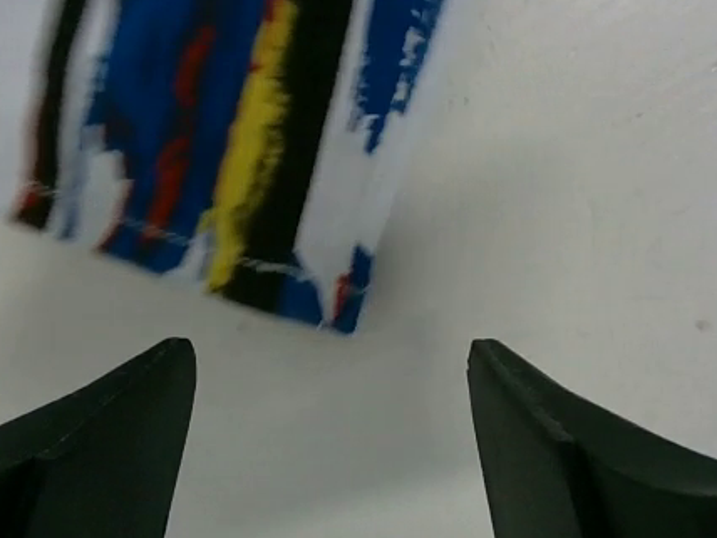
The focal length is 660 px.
**Question:** Tell me how far into the scene the spot at pixel column 560, row 205 sits, measured from the camera. A rough figure will do.
**Answer:** 166 millimetres

**Question:** Tell me how far into the scene the spot at pixel column 659, row 381 sits, measured from the camera. A rough figure will do.
**Answer:** 179 millimetres

**Question:** Tell me how far into the scene the spot at pixel column 369, row 49 sits, measured from the camera. A rough figure will do.
**Answer:** 161 millimetres

**Question:** Tell me how far into the scene the spot at pixel column 292, row 223 sits, measured from the camera. A rough figure will do.
**Answer:** 181 millimetres

